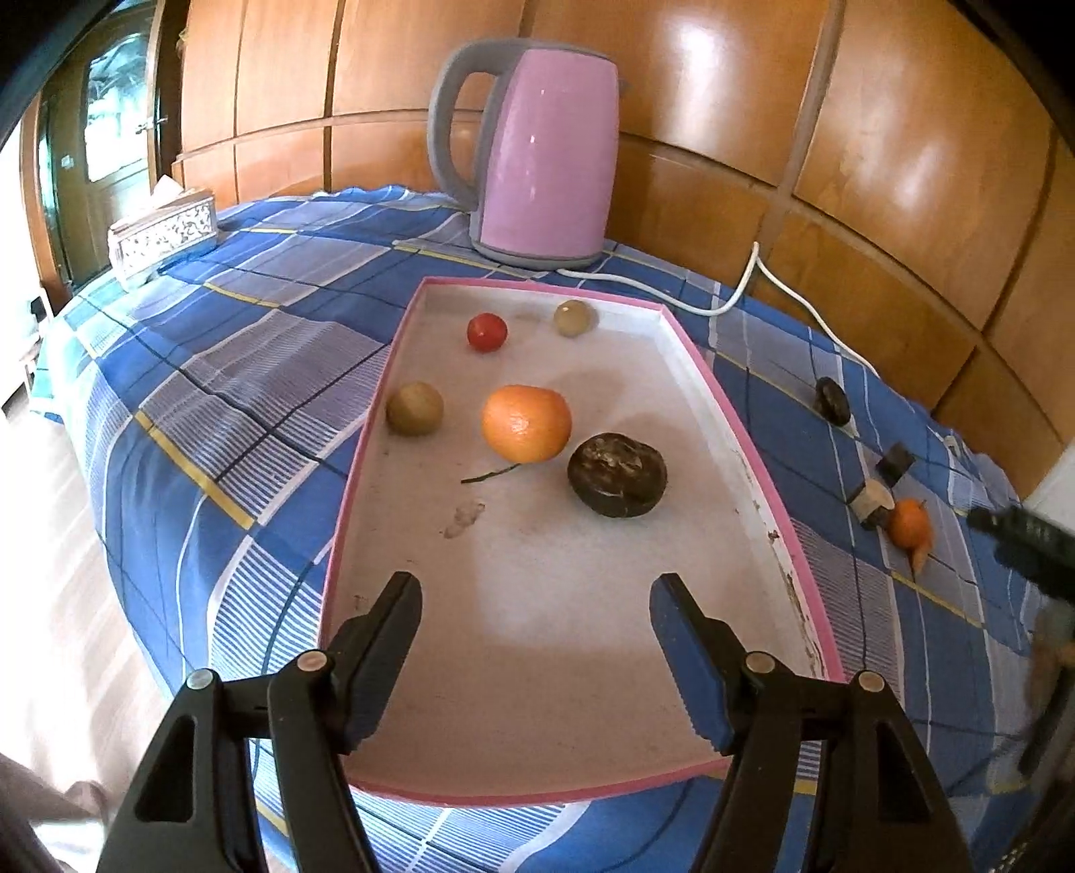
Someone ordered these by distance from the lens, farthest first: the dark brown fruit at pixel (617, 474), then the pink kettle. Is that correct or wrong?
wrong
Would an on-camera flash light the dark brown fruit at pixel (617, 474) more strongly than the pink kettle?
yes
